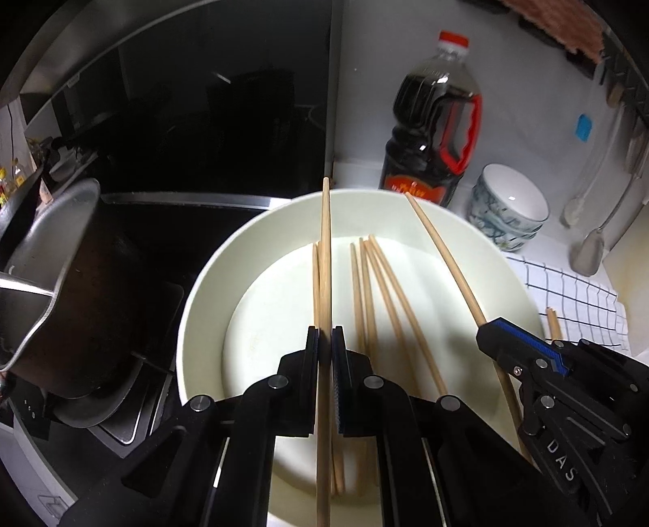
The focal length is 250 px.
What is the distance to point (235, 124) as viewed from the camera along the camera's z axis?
248 millimetres

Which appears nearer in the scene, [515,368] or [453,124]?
[515,368]

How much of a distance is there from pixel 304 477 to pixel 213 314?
14.6 centimetres

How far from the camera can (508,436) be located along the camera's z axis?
13.3 centimetres

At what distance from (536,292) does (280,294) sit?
0.343 m

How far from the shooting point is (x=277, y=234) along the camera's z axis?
22.9 cm

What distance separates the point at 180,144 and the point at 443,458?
0.401 meters

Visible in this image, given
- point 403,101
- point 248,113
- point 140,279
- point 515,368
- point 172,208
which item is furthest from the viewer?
point 172,208

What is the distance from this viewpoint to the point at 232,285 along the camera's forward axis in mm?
204

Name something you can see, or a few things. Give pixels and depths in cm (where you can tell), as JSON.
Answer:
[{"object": "single wooden chopstick", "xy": [325, 260]}, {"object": "dark soy sauce bottle", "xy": [436, 134], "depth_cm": 20.9}, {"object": "checked cloth", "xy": [568, 292]}, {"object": "metal pot", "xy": [61, 284]}, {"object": "white basin", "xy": [195, 294], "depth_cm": 15.9}]

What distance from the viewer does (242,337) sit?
0.200 meters

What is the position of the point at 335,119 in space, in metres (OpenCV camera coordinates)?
(0.015, -0.207, 0.294)

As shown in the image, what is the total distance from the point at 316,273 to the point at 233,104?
218 mm

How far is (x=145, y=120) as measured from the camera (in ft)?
0.783

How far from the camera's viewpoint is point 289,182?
1.012 ft

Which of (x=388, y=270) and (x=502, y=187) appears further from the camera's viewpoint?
(x=502, y=187)

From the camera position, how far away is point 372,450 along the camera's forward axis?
5.81 inches

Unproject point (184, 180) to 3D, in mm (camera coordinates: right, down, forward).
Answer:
(-219, -142, 325)
